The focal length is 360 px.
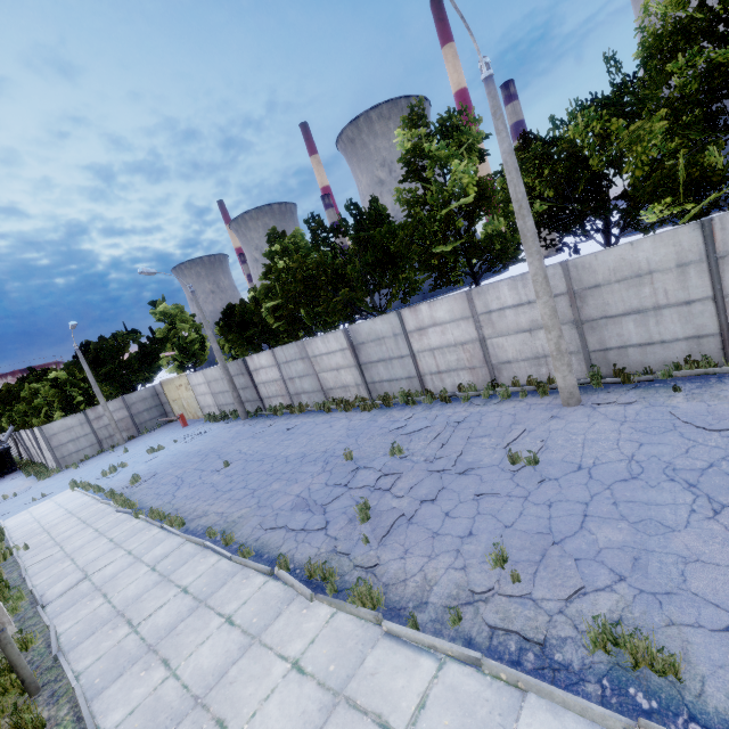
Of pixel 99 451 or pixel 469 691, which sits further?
pixel 99 451

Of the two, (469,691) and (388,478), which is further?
(388,478)

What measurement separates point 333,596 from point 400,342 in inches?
406

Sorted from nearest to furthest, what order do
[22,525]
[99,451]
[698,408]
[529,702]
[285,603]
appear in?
1. [529,702]
2. [285,603]
3. [698,408]
4. [22,525]
5. [99,451]

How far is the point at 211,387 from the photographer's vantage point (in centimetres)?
2666

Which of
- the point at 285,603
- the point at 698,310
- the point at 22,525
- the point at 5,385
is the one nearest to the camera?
the point at 285,603

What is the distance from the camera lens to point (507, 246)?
14883 mm

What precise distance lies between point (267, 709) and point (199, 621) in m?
2.72

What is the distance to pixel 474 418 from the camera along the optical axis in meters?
11.4

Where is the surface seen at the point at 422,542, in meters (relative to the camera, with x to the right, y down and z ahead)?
(1.07, 3.32, 6.80)

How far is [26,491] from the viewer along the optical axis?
24969 millimetres

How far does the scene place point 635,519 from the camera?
5.67 metres

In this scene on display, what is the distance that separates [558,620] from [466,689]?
1.43 m

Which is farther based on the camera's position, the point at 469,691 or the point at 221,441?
the point at 221,441

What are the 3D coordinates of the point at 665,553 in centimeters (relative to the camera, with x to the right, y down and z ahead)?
(411, 257, 497)

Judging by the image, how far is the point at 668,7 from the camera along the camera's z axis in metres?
10.1

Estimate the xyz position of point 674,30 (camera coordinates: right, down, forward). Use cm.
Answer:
(907, -977, 1066)

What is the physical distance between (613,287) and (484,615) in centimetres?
912

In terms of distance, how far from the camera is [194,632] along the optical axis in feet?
21.5

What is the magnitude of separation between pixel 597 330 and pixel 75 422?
35852 millimetres

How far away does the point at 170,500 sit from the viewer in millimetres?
13594

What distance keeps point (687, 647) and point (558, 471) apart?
3743mm

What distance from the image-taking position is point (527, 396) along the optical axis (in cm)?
1162
